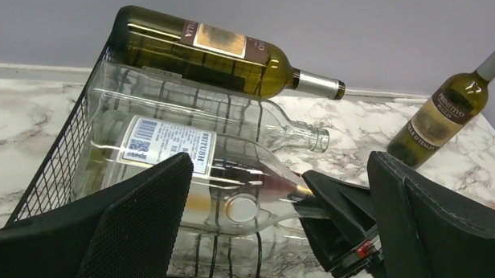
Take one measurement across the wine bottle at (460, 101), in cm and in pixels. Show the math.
True span ~ 7.1 cm
Edge pixels: (442, 84), (474, 115)
Span in the image = sqrt((474 - 442)**2 + (115 - 84)**2) = 45 px
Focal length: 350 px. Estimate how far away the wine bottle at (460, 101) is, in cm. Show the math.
Depth = focal length * true span / span in the image = 350 * 7.1 / 45 = 55.2 cm
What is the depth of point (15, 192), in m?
0.38
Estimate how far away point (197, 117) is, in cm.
40.4
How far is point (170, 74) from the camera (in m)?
0.41
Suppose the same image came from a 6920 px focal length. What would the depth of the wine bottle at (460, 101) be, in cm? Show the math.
Depth = focal length * true span / span in the image = 6920 * 7.1 / 45 = 1091.8 cm
